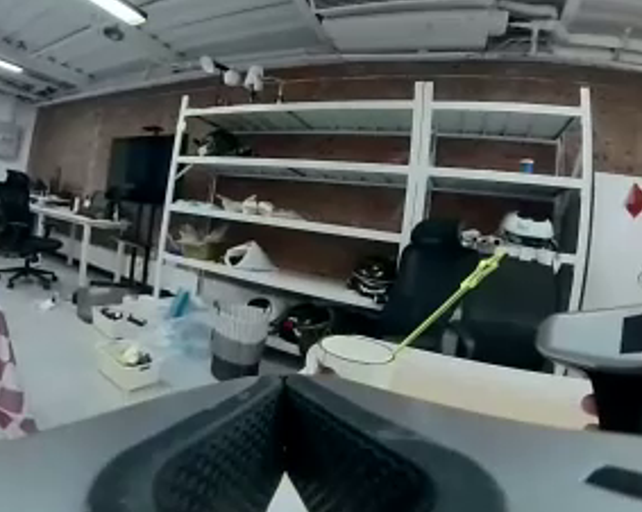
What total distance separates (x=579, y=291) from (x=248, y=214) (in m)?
2.160

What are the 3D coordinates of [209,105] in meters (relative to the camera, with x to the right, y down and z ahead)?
(-1.141, -1.564, 3.211)

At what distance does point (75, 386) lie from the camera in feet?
4.949

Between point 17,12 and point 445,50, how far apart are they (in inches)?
168.34

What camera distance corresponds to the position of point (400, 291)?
174.5 centimetres

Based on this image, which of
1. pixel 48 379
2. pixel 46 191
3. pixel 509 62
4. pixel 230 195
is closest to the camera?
pixel 48 379

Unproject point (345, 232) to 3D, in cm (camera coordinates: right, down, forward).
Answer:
(16.0, -15.0, 218.3)

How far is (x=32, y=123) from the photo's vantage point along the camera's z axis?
14.641 feet

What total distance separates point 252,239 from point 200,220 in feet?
1.697

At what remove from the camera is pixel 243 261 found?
2412 mm

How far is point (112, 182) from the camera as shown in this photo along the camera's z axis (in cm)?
324.6

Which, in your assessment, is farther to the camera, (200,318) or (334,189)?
(334,189)

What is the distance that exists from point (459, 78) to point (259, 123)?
5.496 ft

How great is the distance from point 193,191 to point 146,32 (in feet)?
6.015

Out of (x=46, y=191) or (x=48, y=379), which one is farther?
(x=46, y=191)

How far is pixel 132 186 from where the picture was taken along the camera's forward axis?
3131 mm

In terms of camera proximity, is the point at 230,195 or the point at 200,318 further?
the point at 230,195

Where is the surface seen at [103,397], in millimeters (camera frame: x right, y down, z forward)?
(-1075, 753, 1496)

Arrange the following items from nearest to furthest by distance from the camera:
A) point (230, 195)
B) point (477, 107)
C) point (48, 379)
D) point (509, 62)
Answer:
1. point (48, 379)
2. point (477, 107)
3. point (509, 62)
4. point (230, 195)

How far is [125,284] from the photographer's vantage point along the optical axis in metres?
3.318

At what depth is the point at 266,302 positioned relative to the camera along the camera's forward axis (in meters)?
2.466

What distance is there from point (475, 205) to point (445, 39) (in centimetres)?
126.1

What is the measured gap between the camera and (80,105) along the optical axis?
13.208 ft
